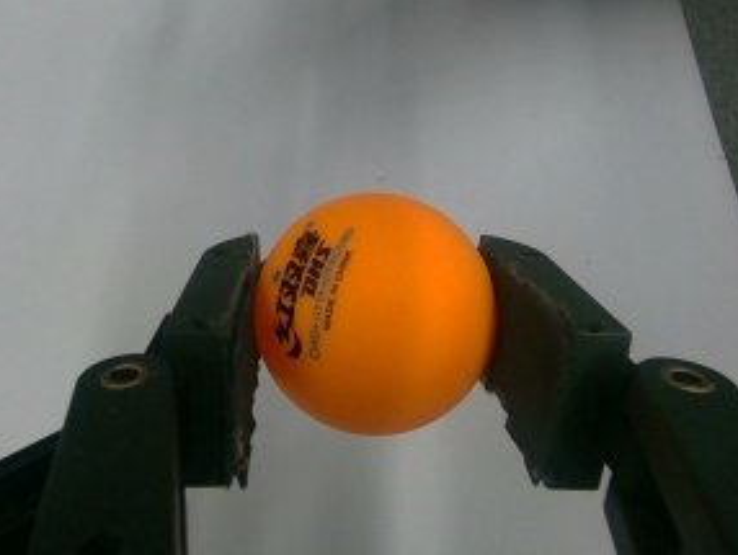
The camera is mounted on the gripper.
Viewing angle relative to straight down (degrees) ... 21
